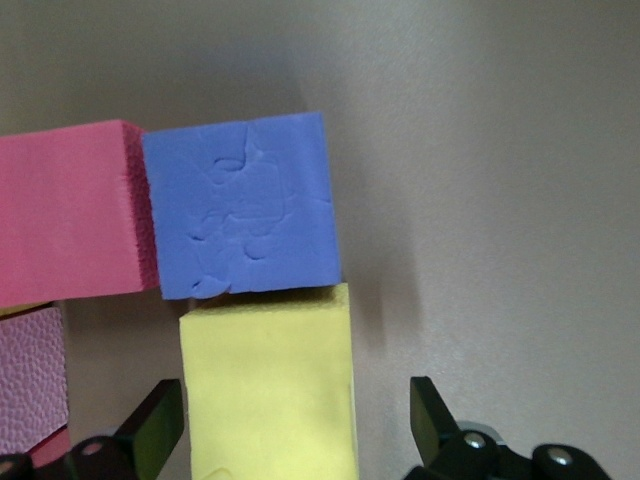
1. Which is horizontally closer to the right edge of the image, the yellow block at column 270, row 386 or the pink block at column 30, row 380?
The yellow block.
2. If the picture were mirrored vertically, on which side of the pink block at column 30, row 380 would the purple block at column 241, row 205 show up, left or right?
Right.
3. If the photo were a map with north at the top, would the yellow block at column 270, row 386 be north of the red block at column 66, row 226?
No.
